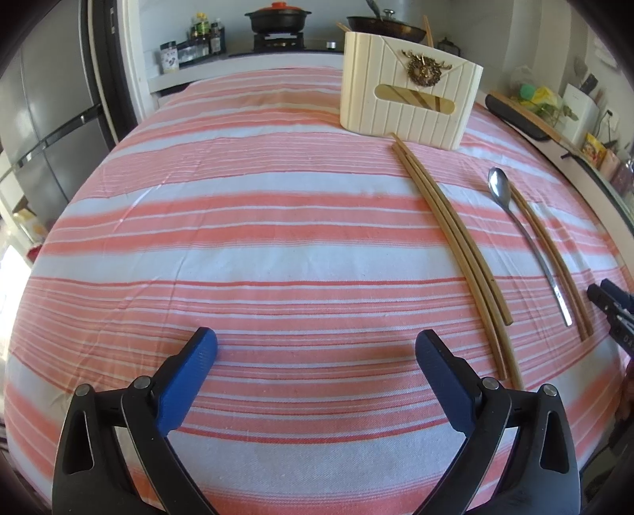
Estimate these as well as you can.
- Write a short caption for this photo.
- Robot gripper over a kitchen table
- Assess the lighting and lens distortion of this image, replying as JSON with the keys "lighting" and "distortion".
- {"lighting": "bright and fairly even", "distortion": "strong wide-angle curvature"}
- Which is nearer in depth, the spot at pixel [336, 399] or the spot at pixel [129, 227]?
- the spot at pixel [336, 399]
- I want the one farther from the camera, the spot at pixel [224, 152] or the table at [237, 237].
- the spot at pixel [224, 152]
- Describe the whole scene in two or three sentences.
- A black gripper with blue-padded fingers reaches over a table covered in a red, pink and white striped cloth. Wooden chopsticks and a metal spoon lie on the right side, near a cream ribbed holder at the far edge. Behind the table are a kitchen counter with a pot and a pan, and a silver fridge on the left.
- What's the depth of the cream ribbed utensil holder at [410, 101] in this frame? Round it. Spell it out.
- twenty-one centimetres
